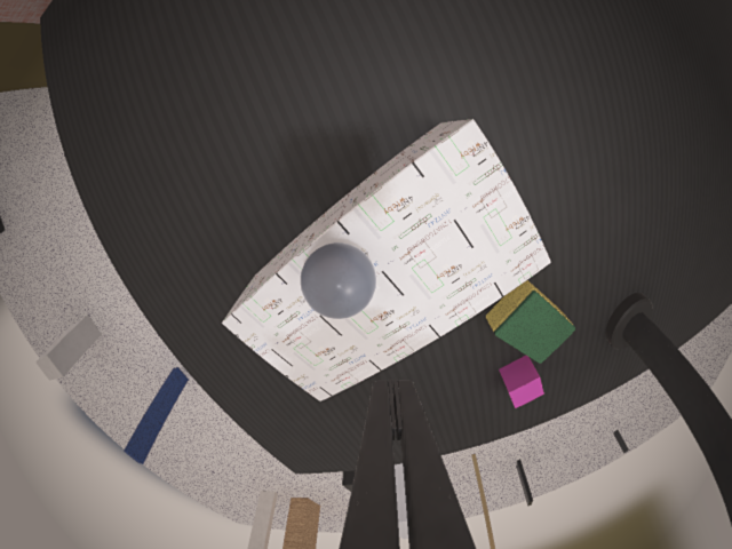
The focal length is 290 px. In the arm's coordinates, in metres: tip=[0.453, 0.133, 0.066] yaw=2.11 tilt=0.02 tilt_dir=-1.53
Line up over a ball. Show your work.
Ball: pixel (337, 280)
Spot straight below the gripper: (385, 287)
Gap right in the picture ≈ -0.024 m
Gap up in the picture ≈ 0.027 m
Picture right, in the arm's axes = (cos(yaw), sin(yaw)) = (cos(2.11), sin(2.11)) = (-0.513, 0.858)
Picture up, in the arm's axes = (-sin(yaw), cos(yaw)) = (-0.858, -0.513)
Move = gap right · picture right + gap up · picture up = -0.024 · (-0.513, 0.858) + 0.027 · (-0.858, -0.513) = (-0.011, -0.034) m
Target = tip + move = (0.453, 0.133) + (-0.011, -0.034) = (0.442, 0.099) m
Length of the move = √((-0.011)² + (-0.034)²) = 0.036 m
Lined up already (within 0.02 m)? 0.036 ≥ 0.02, so no
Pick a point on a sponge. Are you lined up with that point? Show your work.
Sponge: pixel (530, 321)
Spot straight below the gripper: (385, 287)
Gap right in the picture ≈ 0.153 m
Gap up in the picture ≈ -0.070 m
Picture right, in the arm's axes = (cos(yaw), sin(yaw)) = (cos(2.11), sin(2.11)) = (-0.513, 0.858)
Picture up, in the arm's axes = (-sin(yaw), cos(yaw)) = (-0.858, -0.513)
Move = gap right · picture right + gap up · picture up = 0.153 · (-0.513, 0.858) + (-0.070) · (-0.858, -0.513) = (-0.018, 0.167) m
Target = tip + move = (0.453, 0.133) + (-0.018, 0.167) = (0.435, 0.300) m
Length of the move = √((-0.018)² + 0.167²) = 0.168 m
Lined up (within 0.02 m)? 0.168 ≥ 0.02, so no
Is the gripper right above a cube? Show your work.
Cube: pixel (522, 381)
Spot straight below the gripper: (385, 287)
Gap right in the picture ≈ 0.173 m
Gap up in the picture ≈ -0.162 m
Picture right, in the arm's axes = (cos(yaw), sin(yaw)) = (cos(2.11), sin(2.11)) = (-0.513, 0.858)
Picture up, in the arm's axes = (-sin(yaw), cos(yaw)) = (-0.858, -0.513)
Move = gap right · picture right + gap up · picture up = 0.173 · (-0.513, 0.858) + (-0.162) · (-0.858, -0.513) = (0.050, 0.232) m
Target = tip + move = (0.453, 0.133) + (0.050, 0.232) = (0.503, 0.365) m
Length of the move = √(0.050² + 0.232²) = 0.237 m
Lined up (within 0.02 m)? 0.237 ≥ 0.02, so no
